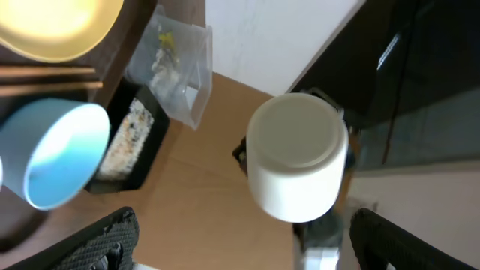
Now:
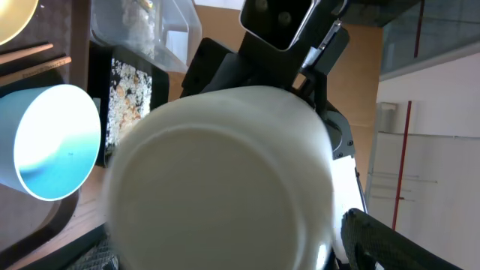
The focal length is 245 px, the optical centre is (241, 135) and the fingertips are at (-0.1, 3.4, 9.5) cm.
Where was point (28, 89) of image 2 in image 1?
[61, 99]
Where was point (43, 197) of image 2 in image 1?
[32, 202]
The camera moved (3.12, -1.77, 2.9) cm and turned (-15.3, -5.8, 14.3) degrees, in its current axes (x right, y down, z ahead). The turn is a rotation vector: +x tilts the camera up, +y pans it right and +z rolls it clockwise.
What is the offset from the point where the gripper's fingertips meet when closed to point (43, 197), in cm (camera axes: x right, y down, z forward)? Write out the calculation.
In image 1: (32, 202)
Lens distortion: small
With the camera's turn undone = (32, 202) rotated by (15.3, 5.8, -14.3) degrees = (93, 173)
Disparity in x = 93 - 43 = 50 px
Pixels from centre = 93 - 241 = -148 px
Depth = (focal length × move right - pixels from centre × move ahead) / disparity = (245 × 3.12 - (-148) × 2.9) / 50 = (764.4 - (-429.2)) / 50 = 1193.6 / 50 = 23.9 cm
Right of the camera ≈ -19.7 cm
Down from the camera ≈ 6.1 cm
Offset = (right, down, depth) - fingertips = (-19.7, 6.1, 23.9) - (-0.1, 3.4, 9.5) = (-19.6, 2.7, 14.4) cm
Between the fingers? no
